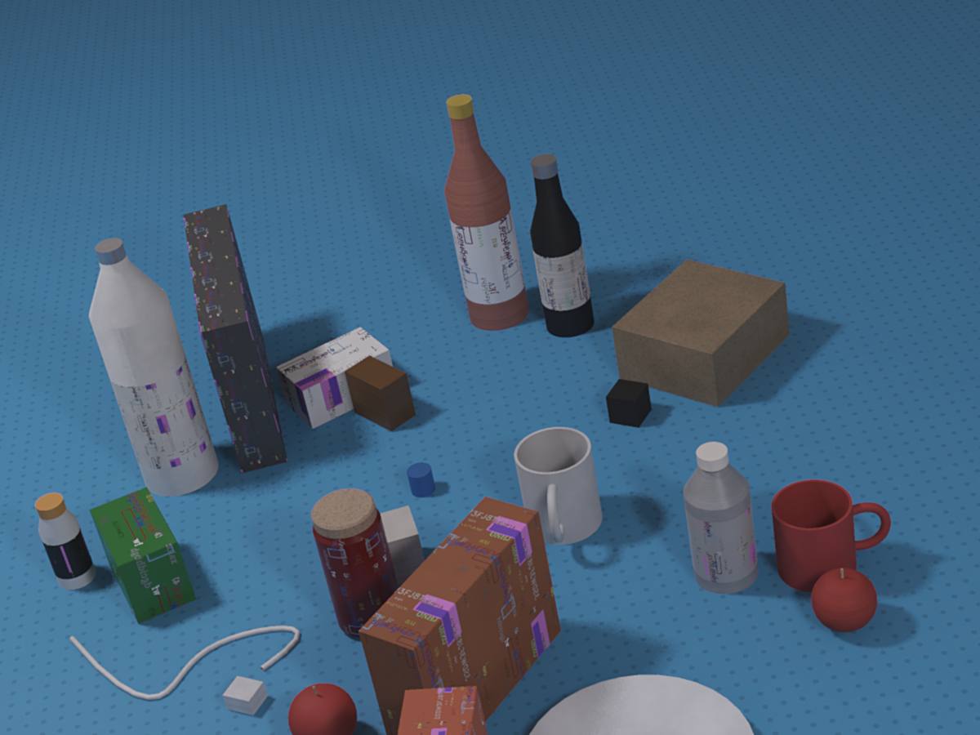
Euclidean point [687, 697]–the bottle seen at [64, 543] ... 2.3 ft
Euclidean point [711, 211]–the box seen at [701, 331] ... 1.3 ft
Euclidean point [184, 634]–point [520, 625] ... 1.3 ft
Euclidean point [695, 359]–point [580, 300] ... 0.7 ft
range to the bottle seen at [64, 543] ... 6.5 ft
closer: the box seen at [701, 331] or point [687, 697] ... point [687, 697]
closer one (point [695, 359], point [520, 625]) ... point [520, 625]
